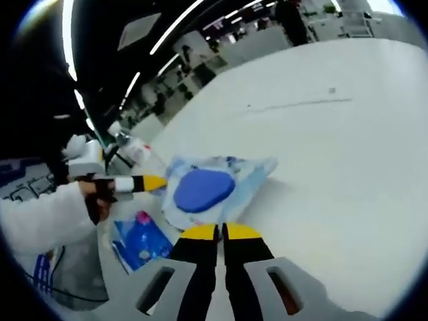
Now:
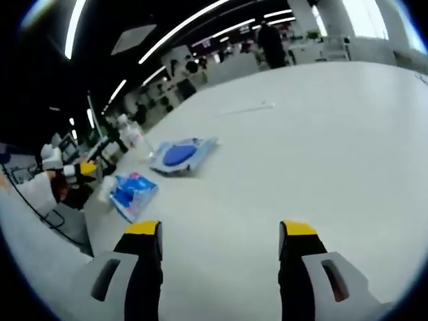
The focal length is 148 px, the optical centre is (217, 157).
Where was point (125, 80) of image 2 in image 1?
[139, 72]
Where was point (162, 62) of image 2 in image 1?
[174, 50]
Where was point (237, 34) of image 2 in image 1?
[250, 13]
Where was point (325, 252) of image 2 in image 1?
on the gripper
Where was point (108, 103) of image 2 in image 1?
[125, 97]
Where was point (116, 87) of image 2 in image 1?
[131, 80]
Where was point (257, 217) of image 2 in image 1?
out of view
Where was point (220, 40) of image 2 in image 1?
[231, 22]
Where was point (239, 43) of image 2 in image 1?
[254, 22]
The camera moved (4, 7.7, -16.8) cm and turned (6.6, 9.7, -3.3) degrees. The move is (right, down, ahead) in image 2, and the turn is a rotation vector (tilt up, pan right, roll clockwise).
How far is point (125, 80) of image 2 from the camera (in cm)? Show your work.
Same point in image 1: (139, 72)
Lens distortion: too large to triangulate
Estimated depth ≈ 366.7 cm
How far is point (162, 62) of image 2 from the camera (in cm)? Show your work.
Same point in image 1: (174, 50)
Lens distortion: too large to triangulate
Estimated depth ≈ 367.9 cm
